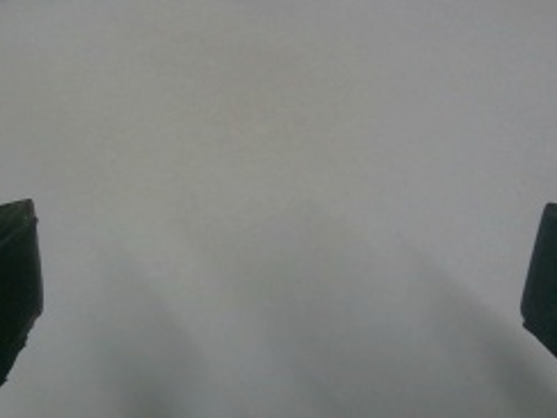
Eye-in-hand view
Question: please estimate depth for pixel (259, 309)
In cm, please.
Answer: Around 15.6 cm

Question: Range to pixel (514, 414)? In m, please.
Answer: Around 0.137 m

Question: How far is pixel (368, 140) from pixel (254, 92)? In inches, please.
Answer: Around 2.3 in

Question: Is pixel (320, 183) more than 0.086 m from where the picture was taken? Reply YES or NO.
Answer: YES

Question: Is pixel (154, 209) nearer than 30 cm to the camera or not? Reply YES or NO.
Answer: YES

